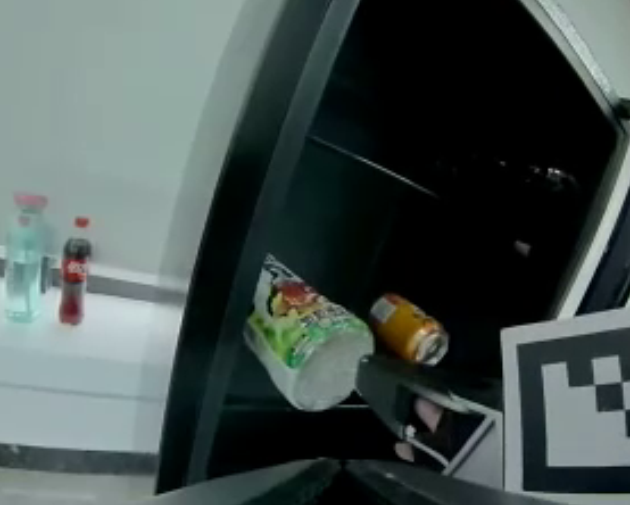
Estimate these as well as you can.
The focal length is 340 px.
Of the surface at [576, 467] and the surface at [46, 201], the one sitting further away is the surface at [46, 201].
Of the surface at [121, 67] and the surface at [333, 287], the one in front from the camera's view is the surface at [333, 287].
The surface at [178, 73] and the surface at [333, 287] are sixty-three centimetres apart.
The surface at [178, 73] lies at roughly seventy-five centimetres from the camera.
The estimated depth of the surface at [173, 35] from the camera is seventy-two centimetres.
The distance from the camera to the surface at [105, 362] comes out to sixty-six centimetres.
